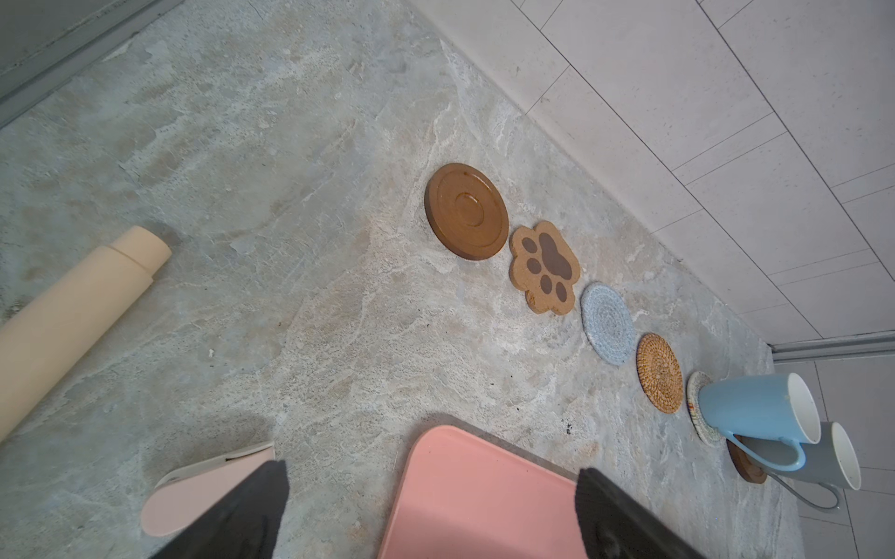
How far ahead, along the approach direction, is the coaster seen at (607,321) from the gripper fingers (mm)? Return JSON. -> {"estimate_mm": 306}
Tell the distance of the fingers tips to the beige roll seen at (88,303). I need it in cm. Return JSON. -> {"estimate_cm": 21.5}
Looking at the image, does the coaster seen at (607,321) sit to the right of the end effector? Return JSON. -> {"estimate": true}
